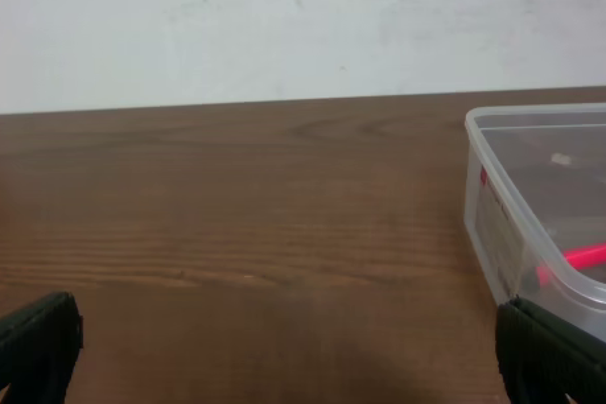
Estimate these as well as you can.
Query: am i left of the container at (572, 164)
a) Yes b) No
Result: a)
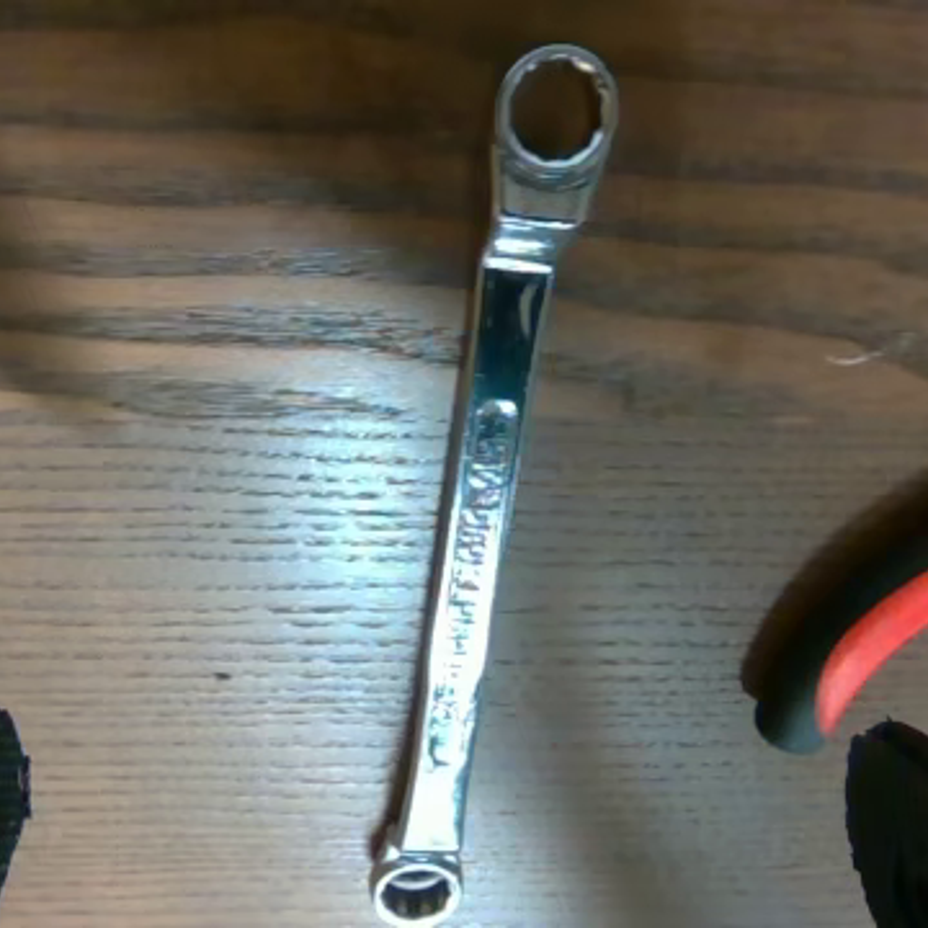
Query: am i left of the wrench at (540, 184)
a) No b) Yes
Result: b)
